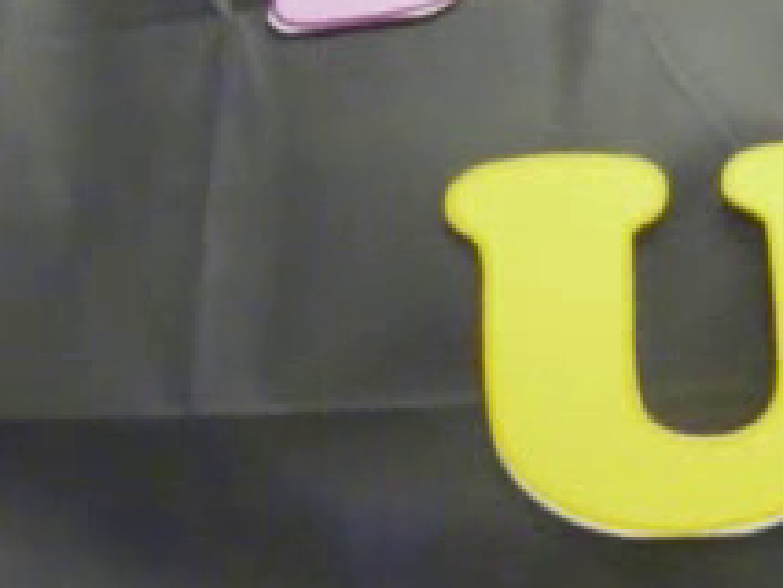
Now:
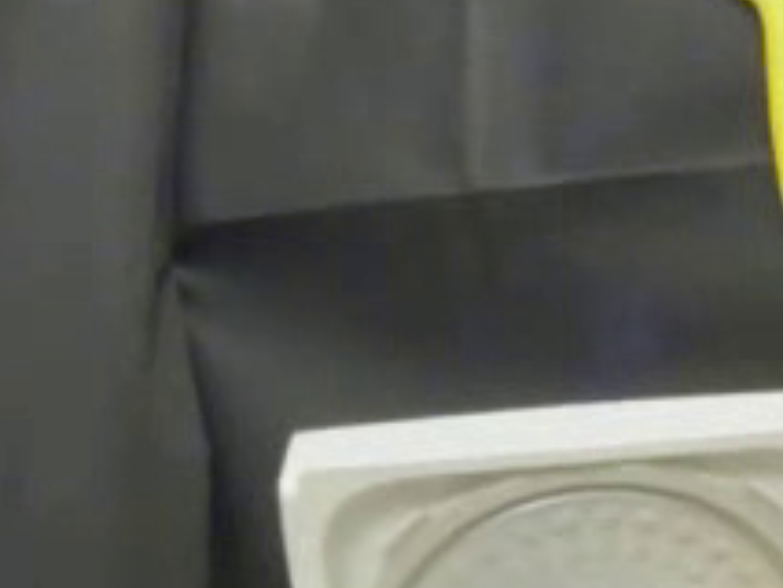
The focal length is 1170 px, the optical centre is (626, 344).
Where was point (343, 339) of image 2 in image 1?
[75, 544]
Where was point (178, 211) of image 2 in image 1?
out of view
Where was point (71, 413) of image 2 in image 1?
out of view
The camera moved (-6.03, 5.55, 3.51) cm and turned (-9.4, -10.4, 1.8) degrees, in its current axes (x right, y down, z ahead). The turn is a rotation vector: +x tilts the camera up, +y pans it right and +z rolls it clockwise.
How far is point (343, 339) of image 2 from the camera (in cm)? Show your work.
In image 1: (75, 544)
Lens distortion: too large to triangulate
Estimated depth ≈ 102.5 cm
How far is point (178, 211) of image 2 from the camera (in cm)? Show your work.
In image 1: out of view, so can't triangulate
Estimated depth ≈ 108.7 cm
